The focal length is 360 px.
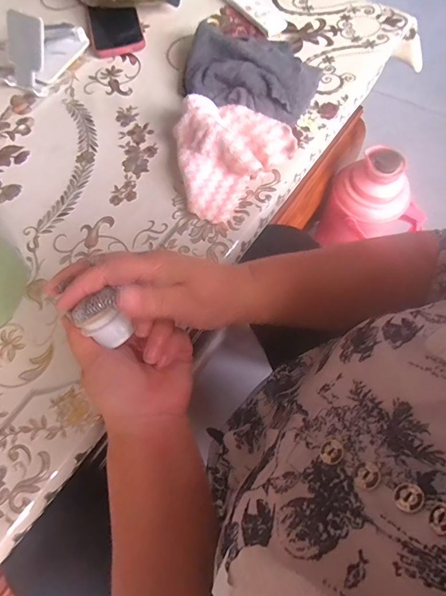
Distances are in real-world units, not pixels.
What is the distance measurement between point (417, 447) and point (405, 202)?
60.3 cm

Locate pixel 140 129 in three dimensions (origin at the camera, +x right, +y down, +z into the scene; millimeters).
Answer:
(-116, -237, 509)

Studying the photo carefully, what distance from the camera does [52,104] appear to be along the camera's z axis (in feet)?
1.748

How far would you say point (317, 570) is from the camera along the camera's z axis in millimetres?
181

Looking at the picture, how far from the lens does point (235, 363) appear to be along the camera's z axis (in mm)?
950

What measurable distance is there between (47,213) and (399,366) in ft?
1.425

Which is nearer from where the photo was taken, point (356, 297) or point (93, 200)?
point (356, 297)

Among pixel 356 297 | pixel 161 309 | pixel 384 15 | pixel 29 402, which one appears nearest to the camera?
pixel 161 309

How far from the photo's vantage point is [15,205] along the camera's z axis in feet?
1.528

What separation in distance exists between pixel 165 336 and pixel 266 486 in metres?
0.136

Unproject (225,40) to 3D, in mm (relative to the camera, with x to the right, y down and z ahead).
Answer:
(3, -361, 509)

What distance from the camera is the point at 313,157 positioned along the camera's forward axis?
20.09 inches

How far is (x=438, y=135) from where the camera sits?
1.268 metres

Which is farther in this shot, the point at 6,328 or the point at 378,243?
the point at 6,328

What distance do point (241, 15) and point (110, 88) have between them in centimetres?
25.2

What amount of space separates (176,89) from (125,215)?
0.721ft

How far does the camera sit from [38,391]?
0.380 metres

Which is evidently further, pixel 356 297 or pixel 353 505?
pixel 356 297

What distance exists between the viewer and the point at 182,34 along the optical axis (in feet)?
1.872

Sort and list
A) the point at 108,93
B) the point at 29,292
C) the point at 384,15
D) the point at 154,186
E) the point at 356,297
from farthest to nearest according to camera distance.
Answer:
the point at 384,15 > the point at 108,93 > the point at 154,186 > the point at 29,292 > the point at 356,297

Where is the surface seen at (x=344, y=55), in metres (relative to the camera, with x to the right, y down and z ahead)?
(0.187, -0.372, 0.556)

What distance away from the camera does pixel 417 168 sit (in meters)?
1.381

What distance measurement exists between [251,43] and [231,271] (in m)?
0.400
